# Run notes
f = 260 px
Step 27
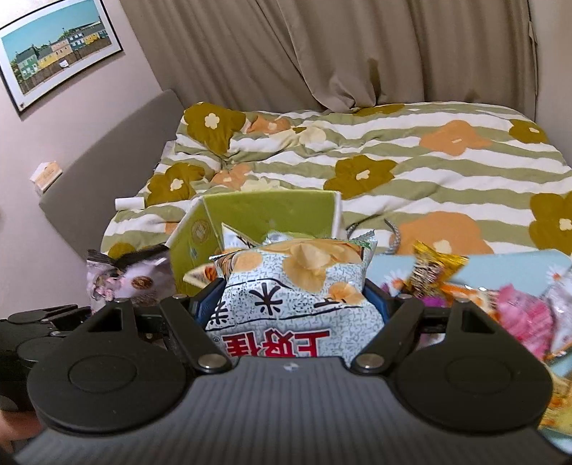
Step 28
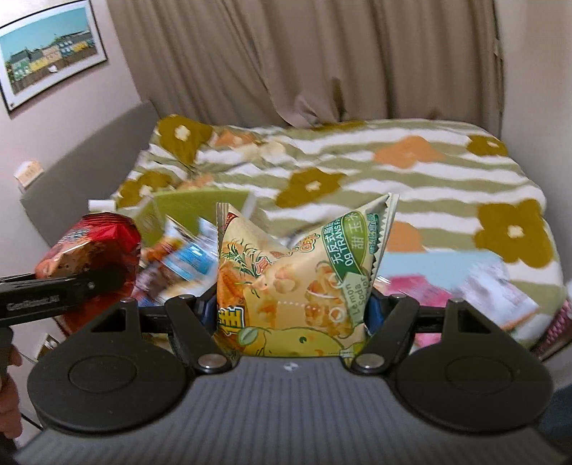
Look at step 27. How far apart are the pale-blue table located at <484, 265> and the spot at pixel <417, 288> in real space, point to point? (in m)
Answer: 0.145
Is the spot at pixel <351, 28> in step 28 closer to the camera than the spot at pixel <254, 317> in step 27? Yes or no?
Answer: No.
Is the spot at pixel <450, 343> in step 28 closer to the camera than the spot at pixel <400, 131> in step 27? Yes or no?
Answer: Yes.
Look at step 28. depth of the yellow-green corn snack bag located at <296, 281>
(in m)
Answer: 0.105
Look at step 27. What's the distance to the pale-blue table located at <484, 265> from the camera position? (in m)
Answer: 0.334
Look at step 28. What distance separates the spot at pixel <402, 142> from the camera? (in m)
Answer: 0.970
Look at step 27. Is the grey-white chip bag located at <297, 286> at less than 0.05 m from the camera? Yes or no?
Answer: No.
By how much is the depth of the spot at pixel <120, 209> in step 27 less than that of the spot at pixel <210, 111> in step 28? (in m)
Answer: 0.566
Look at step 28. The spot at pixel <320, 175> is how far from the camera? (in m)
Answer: 0.964
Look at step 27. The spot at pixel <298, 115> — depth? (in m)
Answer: 1.336
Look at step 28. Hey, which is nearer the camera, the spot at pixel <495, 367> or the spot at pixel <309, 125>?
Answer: spot at pixel <495, 367>
